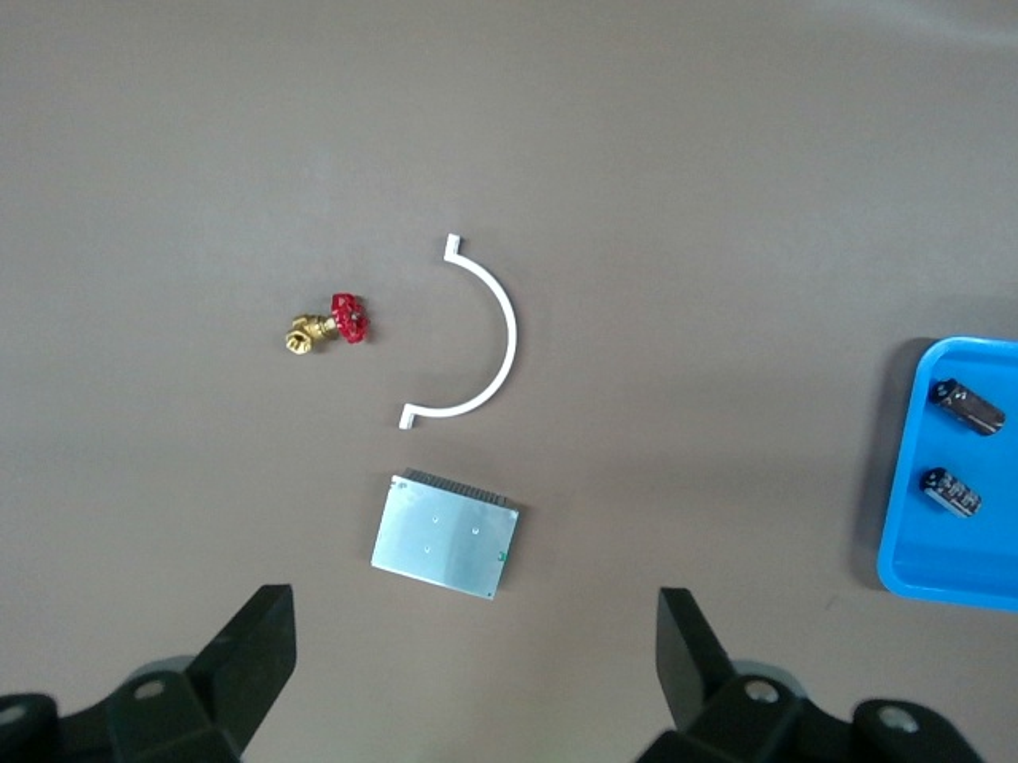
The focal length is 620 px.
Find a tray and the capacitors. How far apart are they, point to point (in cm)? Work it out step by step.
Tray: at (909, 558), depth ≈ 63.0 cm
Capacitors: at (967, 404), depth ≈ 57.8 cm
Difference across the image ≈ 16.2 cm
Depth difference = 63.0 - 57.8 = 5.2 cm
Straight-line distance = √(difference across the image² + depth difference²) = √(16.2² + 5.2²) = 17.0 cm
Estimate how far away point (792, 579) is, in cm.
64.5
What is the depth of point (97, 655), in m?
0.693
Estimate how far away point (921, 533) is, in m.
0.628
